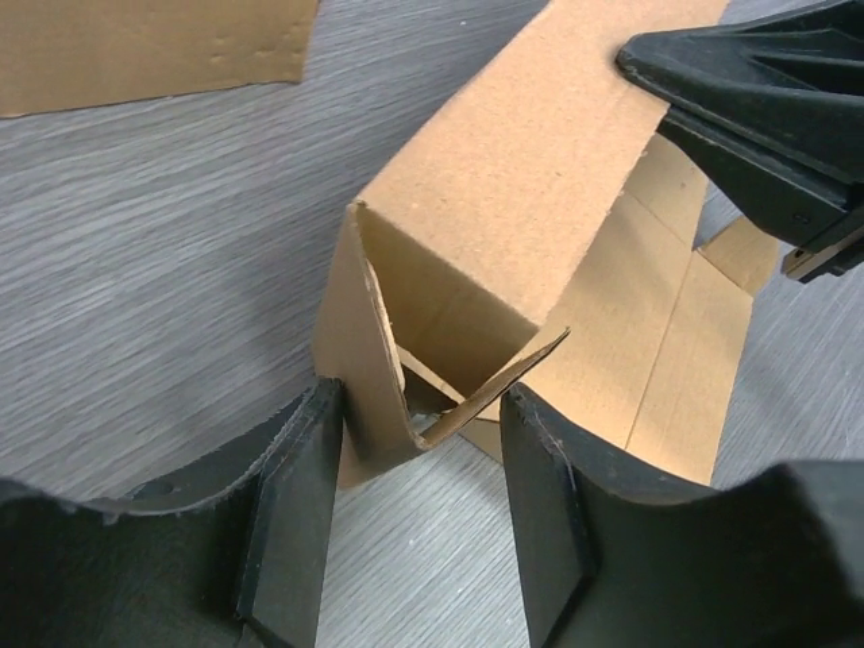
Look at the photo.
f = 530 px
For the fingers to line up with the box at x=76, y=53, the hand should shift 105 millimeters to the left.
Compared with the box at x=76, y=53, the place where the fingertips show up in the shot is lower.
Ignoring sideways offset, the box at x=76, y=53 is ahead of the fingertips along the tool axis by 86 millimeters.
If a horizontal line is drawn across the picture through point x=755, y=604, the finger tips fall above it.
